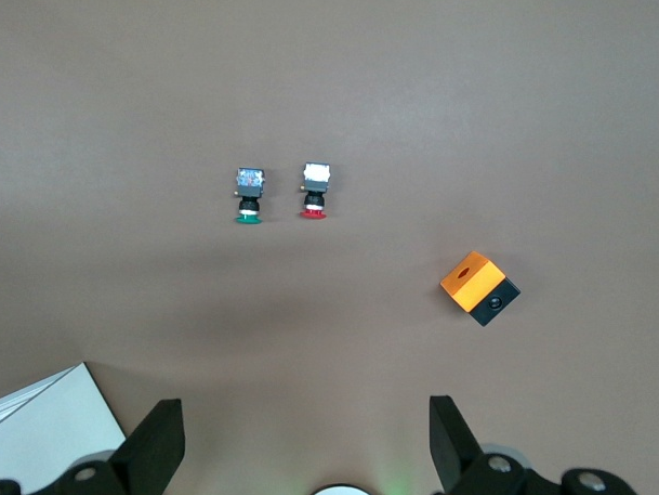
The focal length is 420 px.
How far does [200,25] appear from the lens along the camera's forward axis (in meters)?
0.588

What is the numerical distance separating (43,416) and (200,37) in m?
0.572

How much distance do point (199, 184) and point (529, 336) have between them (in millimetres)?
565

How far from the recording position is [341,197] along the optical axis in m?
0.627

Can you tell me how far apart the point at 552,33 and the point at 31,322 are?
902 millimetres

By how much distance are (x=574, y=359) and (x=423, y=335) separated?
24.8 cm

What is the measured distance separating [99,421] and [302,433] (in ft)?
1.067

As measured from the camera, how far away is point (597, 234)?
0.626 metres

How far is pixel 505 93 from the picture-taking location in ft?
1.945

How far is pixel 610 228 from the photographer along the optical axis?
2.044 feet

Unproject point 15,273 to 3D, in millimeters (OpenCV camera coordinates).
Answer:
(-497, 41, 663)

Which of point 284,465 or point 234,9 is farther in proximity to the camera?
point 284,465

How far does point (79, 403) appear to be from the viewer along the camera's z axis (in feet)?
2.100

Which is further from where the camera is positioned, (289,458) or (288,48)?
(289,458)

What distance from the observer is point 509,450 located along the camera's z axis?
0.697 meters

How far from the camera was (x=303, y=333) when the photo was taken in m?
0.668

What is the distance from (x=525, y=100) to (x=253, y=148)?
398mm

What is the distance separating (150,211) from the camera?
63.9cm

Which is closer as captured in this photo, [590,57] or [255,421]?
[590,57]

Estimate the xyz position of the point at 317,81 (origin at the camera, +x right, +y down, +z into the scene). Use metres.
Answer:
(-0.017, -0.236, 0.598)

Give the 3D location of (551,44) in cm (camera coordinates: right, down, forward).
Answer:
(31.0, -28.3, 57.8)
